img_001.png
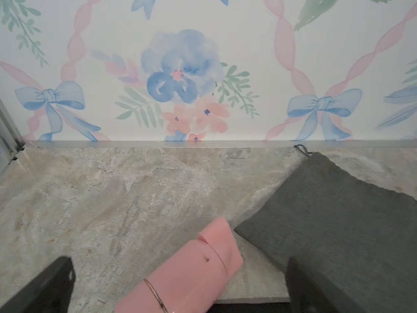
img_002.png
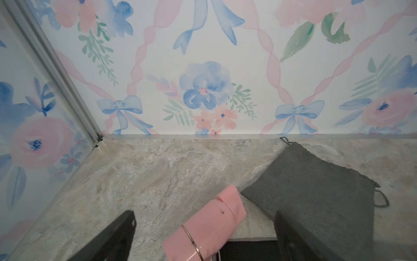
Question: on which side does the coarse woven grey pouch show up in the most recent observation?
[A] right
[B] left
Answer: A

